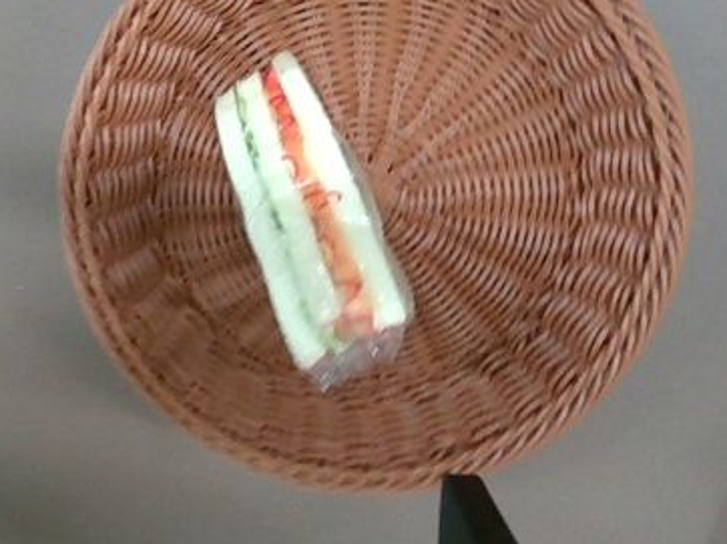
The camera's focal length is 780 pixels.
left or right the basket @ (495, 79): right
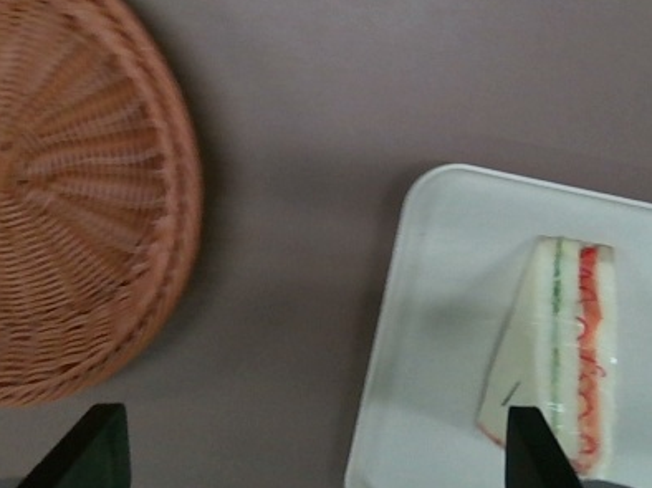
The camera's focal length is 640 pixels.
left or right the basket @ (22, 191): left
